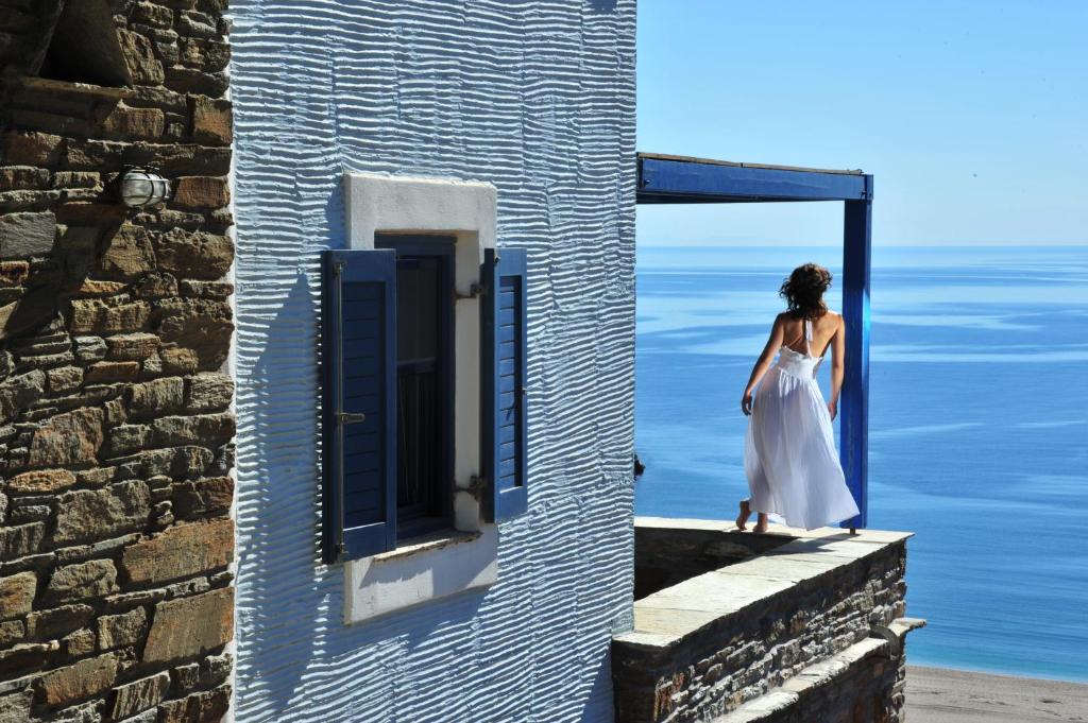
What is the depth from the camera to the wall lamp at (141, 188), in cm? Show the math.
Edge pixels: (118, 189), (171, 189)
Physical size parallel to the image plane ≈ 15.3 cm
Apparent size = 171 − 118 = 53 px
Focal length ≈ 1680 px
Distance = focal length × physical size / apparent size = 1680 × 15.3 / 53 = 485.0 cm
